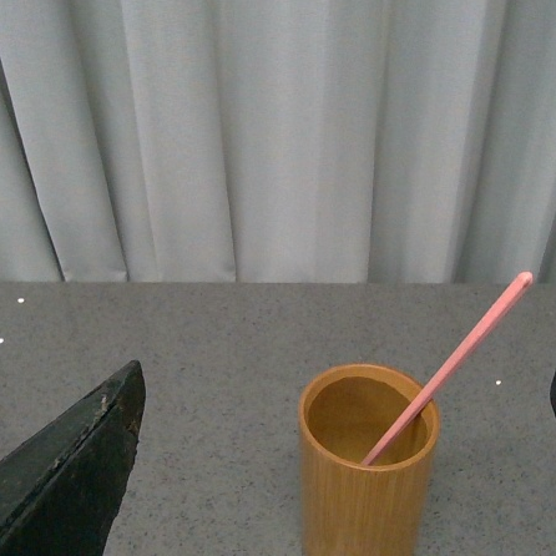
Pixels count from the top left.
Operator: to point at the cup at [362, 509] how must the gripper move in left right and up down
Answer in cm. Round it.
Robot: 3 cm right, 18 cm down
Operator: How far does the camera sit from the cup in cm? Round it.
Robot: 27 cm
